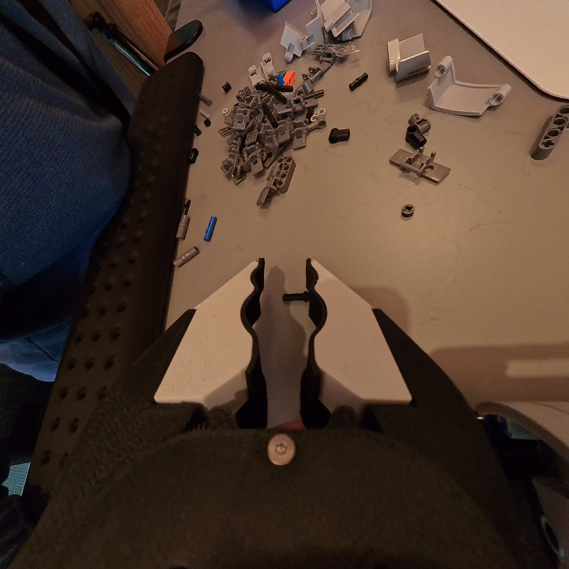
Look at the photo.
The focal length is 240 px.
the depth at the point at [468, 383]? approximately 0.116m
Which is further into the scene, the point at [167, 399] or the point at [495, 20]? the point at [495, 20]
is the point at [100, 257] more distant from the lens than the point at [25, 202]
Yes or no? yes
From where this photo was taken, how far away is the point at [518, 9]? approximately 0.170m
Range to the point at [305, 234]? approximately 0.178m
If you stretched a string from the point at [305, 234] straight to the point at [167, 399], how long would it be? approximately 0.142m
